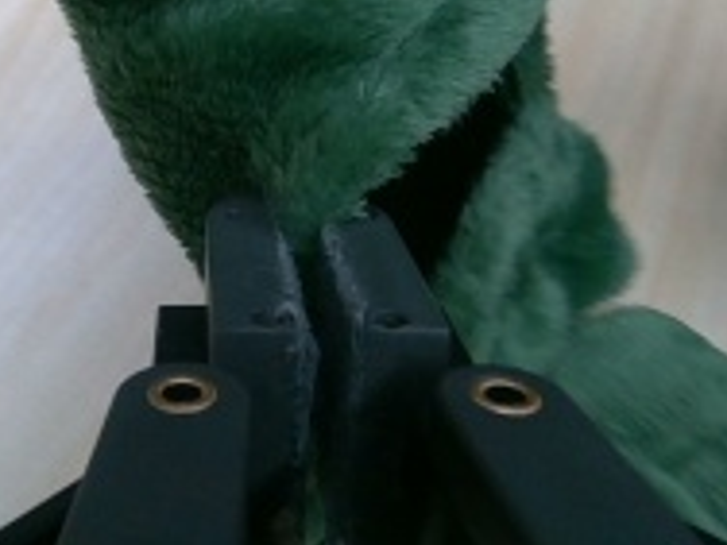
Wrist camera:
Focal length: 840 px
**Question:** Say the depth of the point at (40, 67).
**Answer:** 25.1 centimeters

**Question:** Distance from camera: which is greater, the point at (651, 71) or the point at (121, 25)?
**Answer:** the point at (651, 71)

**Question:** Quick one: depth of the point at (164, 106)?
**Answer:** 10.3 centimeters

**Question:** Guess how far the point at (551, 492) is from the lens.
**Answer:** 6.5 centimeters

